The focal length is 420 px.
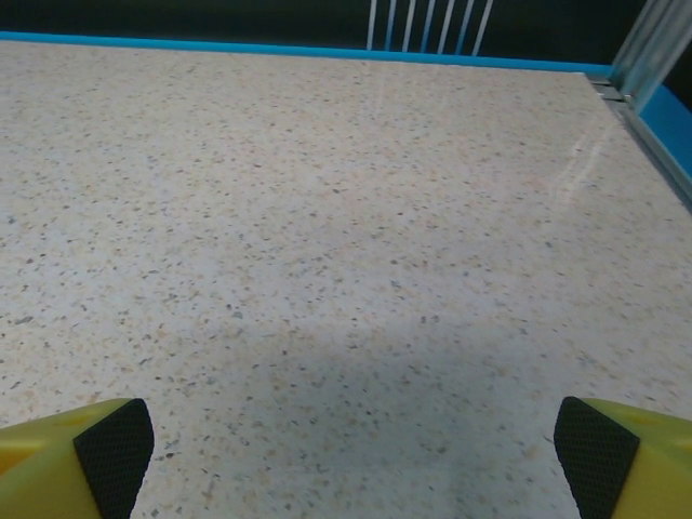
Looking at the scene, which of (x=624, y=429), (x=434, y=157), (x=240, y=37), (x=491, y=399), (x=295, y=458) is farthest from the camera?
(x=240, y=37)

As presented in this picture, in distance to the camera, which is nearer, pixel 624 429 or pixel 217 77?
pixel 624 429

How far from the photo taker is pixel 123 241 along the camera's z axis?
9.34 inches

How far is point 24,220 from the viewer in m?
0.242

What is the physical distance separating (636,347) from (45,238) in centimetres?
32.5

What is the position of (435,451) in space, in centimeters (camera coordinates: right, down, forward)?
(3.7, 8.0, 17.9)

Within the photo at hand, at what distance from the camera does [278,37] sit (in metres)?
0.403

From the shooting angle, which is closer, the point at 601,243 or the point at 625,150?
the point at 601,243

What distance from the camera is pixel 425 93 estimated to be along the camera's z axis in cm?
36.3

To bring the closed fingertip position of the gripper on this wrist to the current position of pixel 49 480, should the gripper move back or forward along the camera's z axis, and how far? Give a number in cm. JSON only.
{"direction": "back", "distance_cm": 2.9}

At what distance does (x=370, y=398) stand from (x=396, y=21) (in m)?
0.353

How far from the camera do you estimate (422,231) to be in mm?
259

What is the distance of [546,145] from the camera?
1.076 feet

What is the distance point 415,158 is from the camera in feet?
1.000

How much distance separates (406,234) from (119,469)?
0.201 m

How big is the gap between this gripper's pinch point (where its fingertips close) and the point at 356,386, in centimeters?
10.4

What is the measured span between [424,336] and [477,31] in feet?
1.089

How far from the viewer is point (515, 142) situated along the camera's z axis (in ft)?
1.073

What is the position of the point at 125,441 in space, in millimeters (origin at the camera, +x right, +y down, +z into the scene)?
(-44, 36, 84)

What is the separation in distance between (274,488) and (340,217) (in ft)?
0.502

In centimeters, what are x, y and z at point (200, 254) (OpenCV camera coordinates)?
(-8.2, -0.5, 23.6)

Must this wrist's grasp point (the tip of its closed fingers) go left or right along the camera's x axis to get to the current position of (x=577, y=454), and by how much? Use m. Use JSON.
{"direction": "right", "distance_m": 0.045}

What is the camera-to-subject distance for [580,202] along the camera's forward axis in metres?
0.288

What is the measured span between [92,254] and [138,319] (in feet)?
0.178

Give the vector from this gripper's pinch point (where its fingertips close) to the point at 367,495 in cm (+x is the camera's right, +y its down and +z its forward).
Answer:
(0.6, 5.7, 7.3)

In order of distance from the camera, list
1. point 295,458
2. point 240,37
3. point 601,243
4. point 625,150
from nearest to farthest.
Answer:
1. point 295,458
2. point 601,243
3. point 625,150
4. point 240,37

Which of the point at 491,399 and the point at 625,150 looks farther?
the point at 625,150
